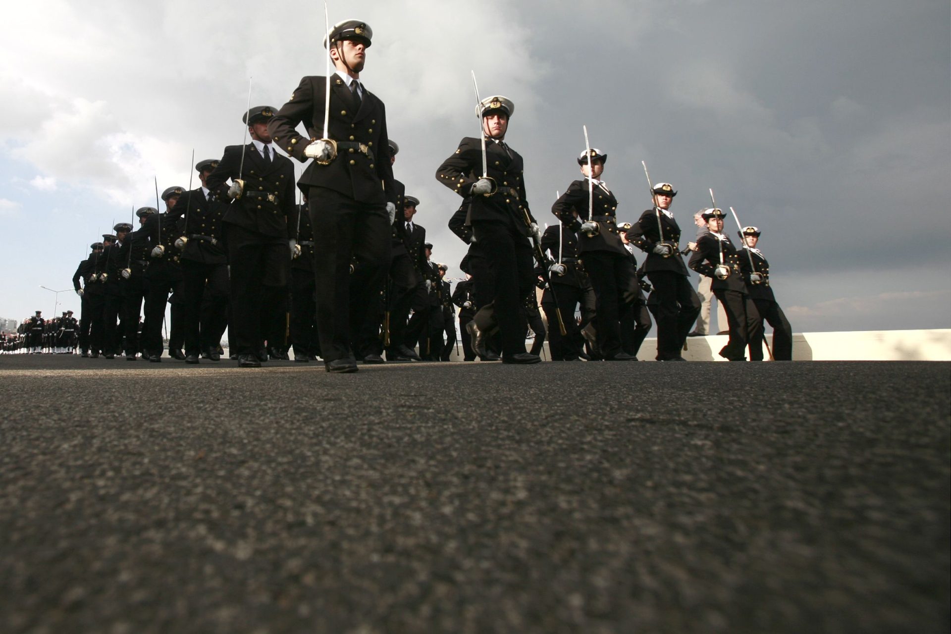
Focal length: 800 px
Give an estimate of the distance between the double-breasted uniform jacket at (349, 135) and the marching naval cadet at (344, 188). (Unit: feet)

1.2 feet

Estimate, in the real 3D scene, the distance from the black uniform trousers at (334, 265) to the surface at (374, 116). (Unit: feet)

3.0 feet

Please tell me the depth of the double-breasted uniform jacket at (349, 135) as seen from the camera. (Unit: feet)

14.1 feet

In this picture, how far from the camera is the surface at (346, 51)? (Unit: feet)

14.5 feet

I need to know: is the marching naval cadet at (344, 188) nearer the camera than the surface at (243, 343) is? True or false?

true

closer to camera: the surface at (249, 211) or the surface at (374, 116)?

the surface at (374, 116)

